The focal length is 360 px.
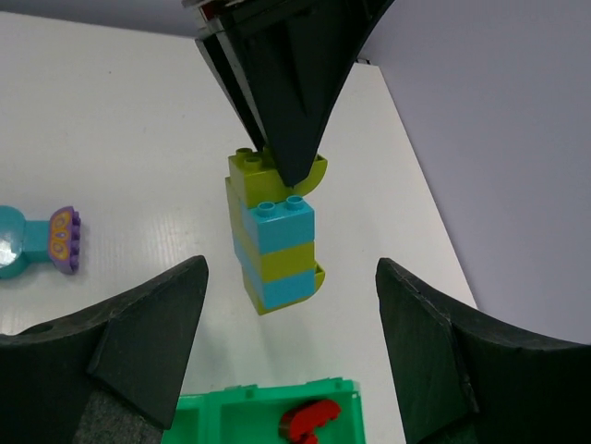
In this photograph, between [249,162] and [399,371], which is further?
[249,162]

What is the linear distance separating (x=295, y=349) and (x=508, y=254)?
0.340 m

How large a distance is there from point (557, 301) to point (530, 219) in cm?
11.1

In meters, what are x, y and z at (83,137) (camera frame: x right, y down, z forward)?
(-0.264, -0.100, 0.432)

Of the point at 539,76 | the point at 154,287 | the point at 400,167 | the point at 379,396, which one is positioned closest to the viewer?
the point at 154,287

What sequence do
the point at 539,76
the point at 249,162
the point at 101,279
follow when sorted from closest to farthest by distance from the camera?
the point at 249,162
the point at 101,279
the point at 539,76

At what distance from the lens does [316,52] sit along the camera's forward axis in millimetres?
156

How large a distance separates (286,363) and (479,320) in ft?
1.202

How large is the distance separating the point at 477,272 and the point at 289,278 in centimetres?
46.7

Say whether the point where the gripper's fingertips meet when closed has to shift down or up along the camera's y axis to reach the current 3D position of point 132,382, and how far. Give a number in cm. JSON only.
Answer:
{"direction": "down", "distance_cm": 2.1}

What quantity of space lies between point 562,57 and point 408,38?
0.286 meters

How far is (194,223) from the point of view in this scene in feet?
1.449

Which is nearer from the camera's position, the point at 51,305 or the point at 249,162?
the point at 249,162

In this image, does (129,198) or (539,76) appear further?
(539,76)

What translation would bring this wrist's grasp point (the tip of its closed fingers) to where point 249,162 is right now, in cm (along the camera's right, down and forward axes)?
(-2.2, -4.9, 3.9)

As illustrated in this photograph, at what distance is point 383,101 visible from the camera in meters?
0.689

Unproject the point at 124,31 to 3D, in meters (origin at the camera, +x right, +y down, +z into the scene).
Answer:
(-0.259, -0.274, 0.520)

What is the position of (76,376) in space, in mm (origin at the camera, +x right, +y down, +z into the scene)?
(-42, 29, 66)

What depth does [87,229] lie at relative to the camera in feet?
1.283

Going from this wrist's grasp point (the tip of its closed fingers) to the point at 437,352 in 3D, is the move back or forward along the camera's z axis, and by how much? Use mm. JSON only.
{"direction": "back", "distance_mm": 70}

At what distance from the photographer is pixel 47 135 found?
0.416 metres

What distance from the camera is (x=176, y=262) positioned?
41.4 centimetres

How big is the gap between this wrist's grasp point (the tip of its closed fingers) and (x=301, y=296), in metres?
0.070

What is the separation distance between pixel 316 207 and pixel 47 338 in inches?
18.18

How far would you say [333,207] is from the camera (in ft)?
1.755

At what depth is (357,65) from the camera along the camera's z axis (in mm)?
704

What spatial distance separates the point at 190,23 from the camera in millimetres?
578
